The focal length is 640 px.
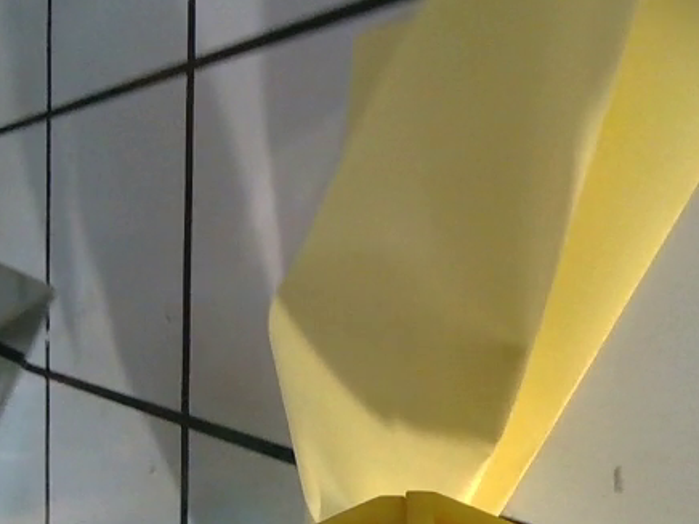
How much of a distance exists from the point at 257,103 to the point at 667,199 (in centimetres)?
10.3

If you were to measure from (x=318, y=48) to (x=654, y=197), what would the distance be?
3.32 inches

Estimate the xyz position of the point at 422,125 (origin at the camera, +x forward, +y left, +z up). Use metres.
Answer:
(0.119, -0.014, 0.025)

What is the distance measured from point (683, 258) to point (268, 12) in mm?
114

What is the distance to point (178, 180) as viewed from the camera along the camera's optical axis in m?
0.186

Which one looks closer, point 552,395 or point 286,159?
point 552,395

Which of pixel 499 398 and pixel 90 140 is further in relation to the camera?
pixel 90 140

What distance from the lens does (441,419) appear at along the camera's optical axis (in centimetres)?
11.8

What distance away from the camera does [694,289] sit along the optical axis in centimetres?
8.8

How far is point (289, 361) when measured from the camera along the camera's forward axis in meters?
0.147

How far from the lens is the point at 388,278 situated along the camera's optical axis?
126mm

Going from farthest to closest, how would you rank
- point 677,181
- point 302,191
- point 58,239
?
point 58,239 > point 302,191 > point 677,181

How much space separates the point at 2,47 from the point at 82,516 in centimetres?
20.2

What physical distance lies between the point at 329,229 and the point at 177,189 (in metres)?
0.068

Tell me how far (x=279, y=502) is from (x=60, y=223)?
14.8 centimetres

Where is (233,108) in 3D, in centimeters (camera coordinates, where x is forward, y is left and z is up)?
(16.8, 3.0, 4.0)

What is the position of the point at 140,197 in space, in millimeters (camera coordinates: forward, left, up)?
(201, 64, 20)

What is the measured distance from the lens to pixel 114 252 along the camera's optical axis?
213 mm

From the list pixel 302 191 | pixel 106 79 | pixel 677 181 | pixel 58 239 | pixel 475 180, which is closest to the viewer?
pixel 677 181

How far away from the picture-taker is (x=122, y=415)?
20.8 centimetres

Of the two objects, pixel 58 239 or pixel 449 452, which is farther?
pixel 58 239

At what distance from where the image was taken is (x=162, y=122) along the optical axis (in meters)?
0.193

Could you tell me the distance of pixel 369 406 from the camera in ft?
0.429
